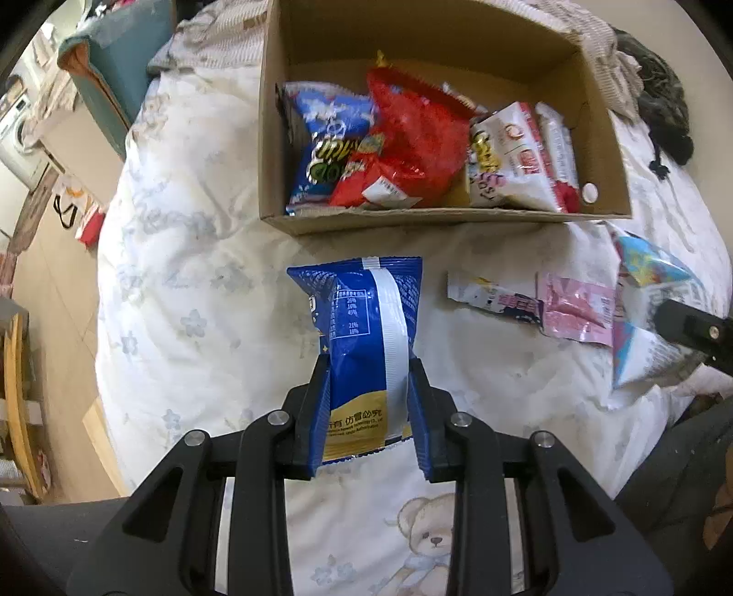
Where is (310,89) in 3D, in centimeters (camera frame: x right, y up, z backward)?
(-4.0, 14.0, -15.5)

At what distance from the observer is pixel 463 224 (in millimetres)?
221

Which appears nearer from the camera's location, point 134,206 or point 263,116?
point 263,116

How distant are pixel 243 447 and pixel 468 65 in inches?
13.42

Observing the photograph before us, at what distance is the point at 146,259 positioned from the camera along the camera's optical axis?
0.623 ft

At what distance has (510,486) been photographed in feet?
0.41

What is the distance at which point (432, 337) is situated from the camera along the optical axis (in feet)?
0.62

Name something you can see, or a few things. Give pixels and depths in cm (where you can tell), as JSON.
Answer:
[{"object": "small white-and-purple packet", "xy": [493, 297], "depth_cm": 19.3}, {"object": "dark blue snack bag", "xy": [362, 330], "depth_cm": 10.9}, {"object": "cardboard box", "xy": [440, 219]}, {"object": "pink packet", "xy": [577, 310], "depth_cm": 20.1}, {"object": "white flowered bedspread", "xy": [183, 284], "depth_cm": 18.5}, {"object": "red bag", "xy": [412, 138], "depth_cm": 12.4}]

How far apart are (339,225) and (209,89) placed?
1.174 ft

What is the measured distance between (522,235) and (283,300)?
208 mm

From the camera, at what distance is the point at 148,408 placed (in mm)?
152

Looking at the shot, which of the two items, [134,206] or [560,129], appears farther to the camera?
[134,206]

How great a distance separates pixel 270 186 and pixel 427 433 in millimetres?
127

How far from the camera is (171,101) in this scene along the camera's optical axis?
277 mm

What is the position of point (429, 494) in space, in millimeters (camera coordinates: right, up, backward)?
(40, -132, -149)

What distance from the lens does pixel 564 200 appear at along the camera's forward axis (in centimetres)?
17.5

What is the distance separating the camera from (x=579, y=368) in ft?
0.60
